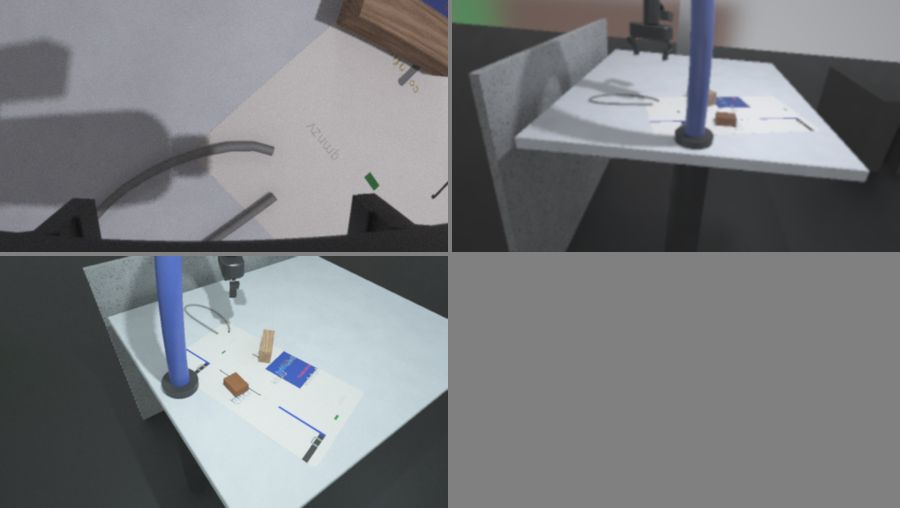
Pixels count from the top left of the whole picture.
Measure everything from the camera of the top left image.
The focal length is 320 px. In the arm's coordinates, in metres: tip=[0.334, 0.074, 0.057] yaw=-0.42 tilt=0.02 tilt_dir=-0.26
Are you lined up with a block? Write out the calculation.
Block: pixel (406, 26)
Spot straight below the gripper: (218, 142)
Offset right in the picture ≈ 0.117 m
Offset up in the picture ≈ 0.081 m
Picture right, in the arm's axes = (cos(yaw), sin(yaw)) = (cos(-0.42), sin(-0.42)) = (0.913, -0.408)
Picture up, in the arm's axes = (-sin(yaw), cos(yaw)) = (0.408, 0.913)
Move = offset right × picture right + offset up × picture up = 0.117 × (0.913, -0.408) + 0.081 × (0.408, 0.913) = (0.140, 0.026) m
New position = tip + move = (0.334, 0.074) + (0.140, 0.026) = (0.474, 0.100) m
Length of the move = √(0.140² + 0.026²) = 0.142 m
Lined up (within 0.02 m)? 0.142 ≥ 0.02, so no
